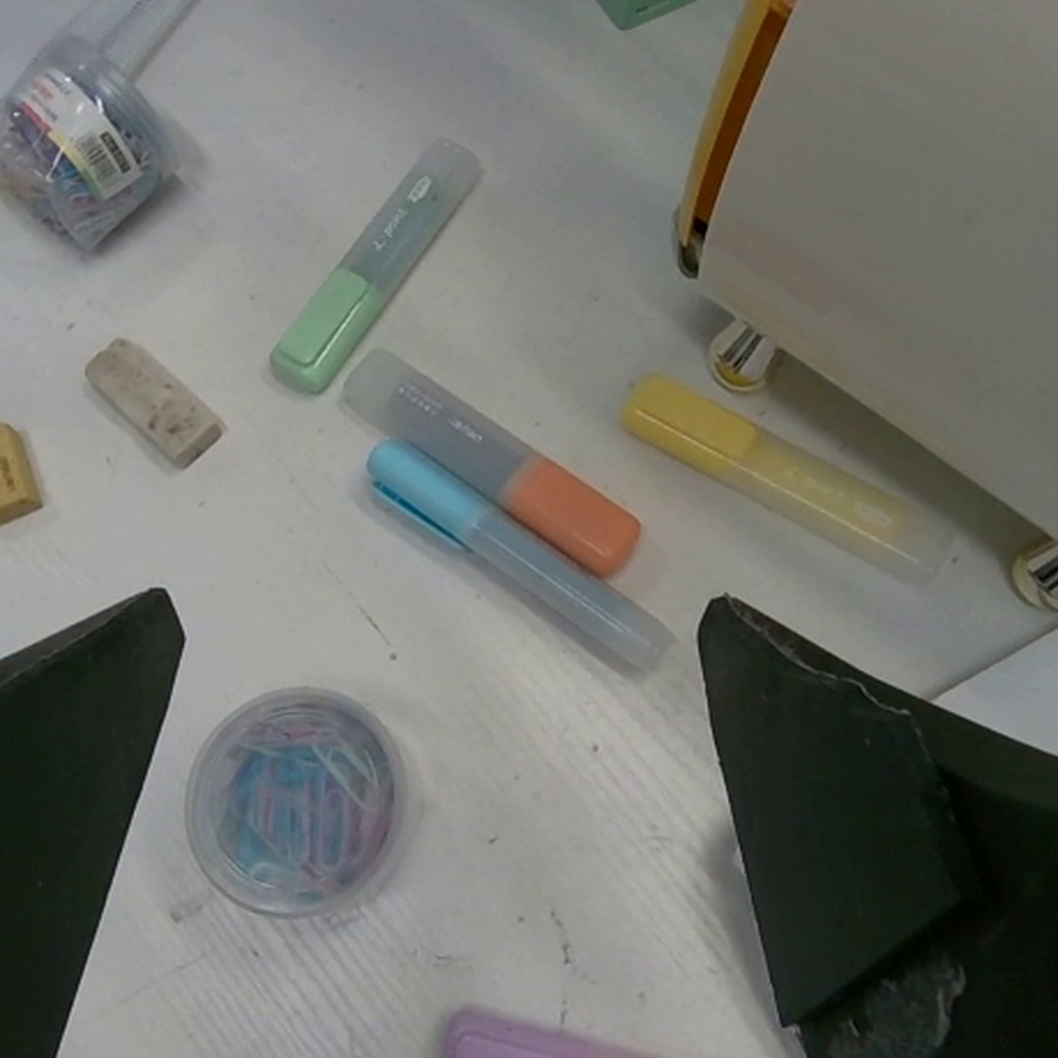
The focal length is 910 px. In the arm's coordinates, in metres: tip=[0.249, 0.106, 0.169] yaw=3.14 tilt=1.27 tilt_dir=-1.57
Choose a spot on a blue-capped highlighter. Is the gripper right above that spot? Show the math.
Blue-capped highlighter: pixel (411, 480)
Spot straight below the gripper: (465, 745)
Gap right in the picture ≈ -0.019 m
Gap up in the picture ≈ 0.086 m
Picture right, in the arm's axes = (cos(yaw), sin(yaw)) = (cos(3.14), sin(3.14)) = (-1.000, 0.002)
Picture up, in the arm's axes = (-sin(yaw), cos(yaw)) = (-0.002, -1.000)
Move = gap right · picture right + gap up · picture up = -0.019 · (-1.000, 0.002) + 0.086 · (-0.002, -1.000) = (0.019, -0.086) m
New position = tip + move = (0.249, 0.106) + (0.019, -0.086) = (0.268, 0.020) m
Distance to move = √(0.019² + (-0.086)²) = 0.088 m
Lined up (within 0.02 m)? 0.088 ≥ 0.02, so no
